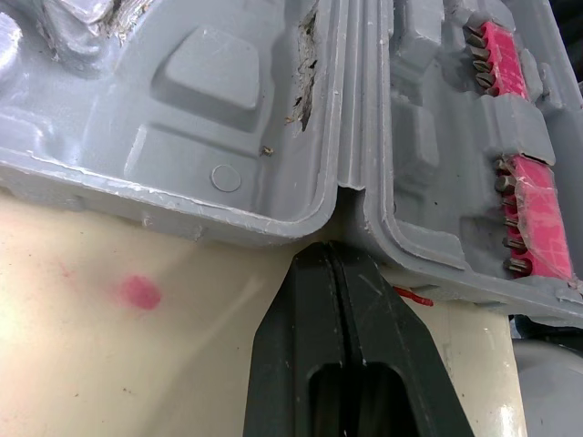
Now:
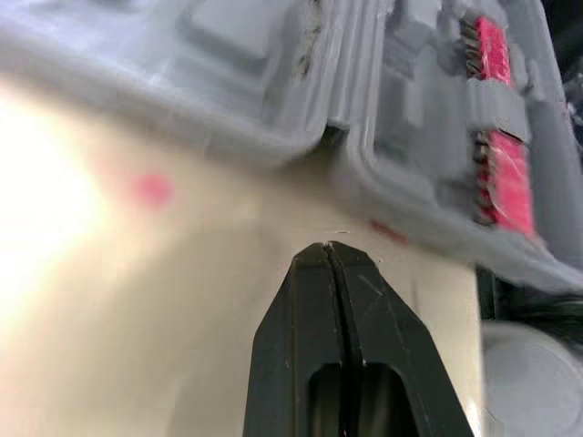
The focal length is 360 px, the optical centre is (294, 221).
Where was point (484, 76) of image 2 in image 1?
[497, 91]
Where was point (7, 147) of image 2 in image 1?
out of view
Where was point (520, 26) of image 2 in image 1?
[526, 25]
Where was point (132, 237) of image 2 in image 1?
[118, 353]
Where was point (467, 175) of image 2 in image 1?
[490, 208]
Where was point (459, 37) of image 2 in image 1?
[464, 46]
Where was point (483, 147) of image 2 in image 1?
[507, 178]
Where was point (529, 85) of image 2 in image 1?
[545, 93]
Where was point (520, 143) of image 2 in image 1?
[545, 166]
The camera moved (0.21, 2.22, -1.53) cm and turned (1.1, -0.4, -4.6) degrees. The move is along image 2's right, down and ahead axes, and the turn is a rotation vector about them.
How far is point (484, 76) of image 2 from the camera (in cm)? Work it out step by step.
Match in image 1: (497, 91)
Lens distortion: small
Corrected for the turn = (497, 91) rotated by (-1.1, 0.4, 4.6) degrees = (509, 115)
Disparity in y = 115 - 76 = 39 px
Pixels from centre = 115 - 221 = -106 px
Depth = (focal length * move down - pixels from centre * move ahead) / disparity = (360 * 2.22 - (-106) * (-1.53)) / 39 = (799.2 - 162.18) / 39 = 637.02 / 39 = 16.3 cm
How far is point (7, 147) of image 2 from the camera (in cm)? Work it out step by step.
Match in image 1: out of view, so can't triangulate
Depth by eye: about 8.4 cm
